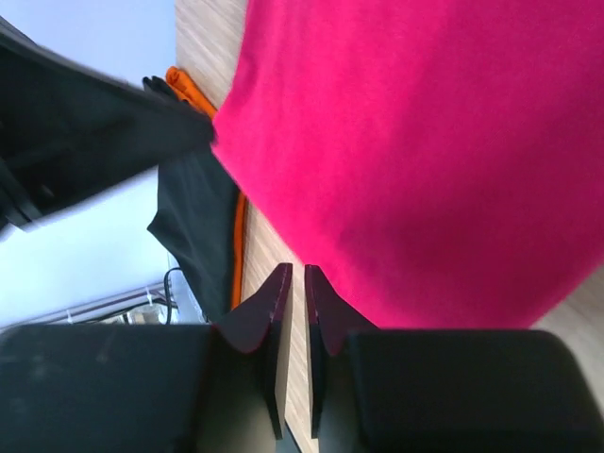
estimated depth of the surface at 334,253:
0.185 m
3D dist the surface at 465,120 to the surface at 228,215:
0.236 m
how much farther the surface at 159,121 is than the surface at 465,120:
0.032 m
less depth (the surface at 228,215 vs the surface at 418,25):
The surface at 418,25
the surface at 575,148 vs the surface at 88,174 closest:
The surface at 575,148
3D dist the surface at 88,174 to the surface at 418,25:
0.144 m
